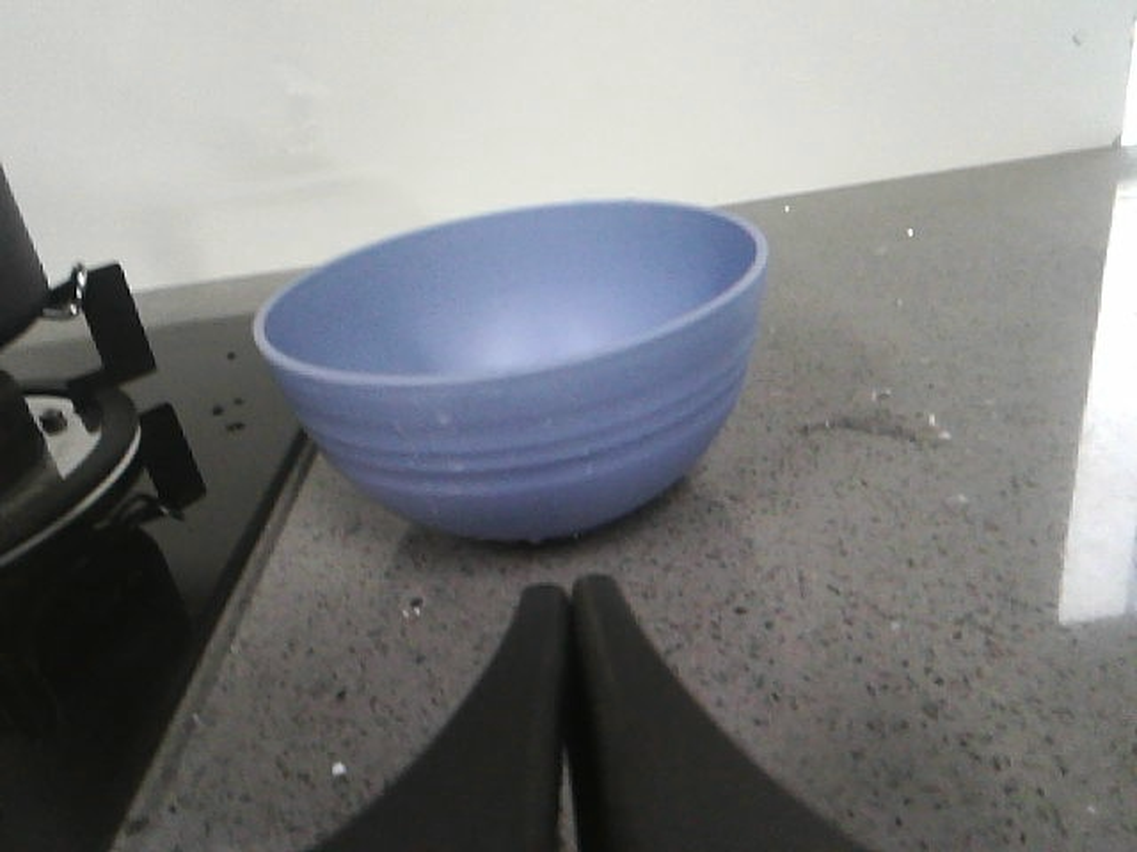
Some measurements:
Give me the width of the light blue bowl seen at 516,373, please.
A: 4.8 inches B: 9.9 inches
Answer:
A
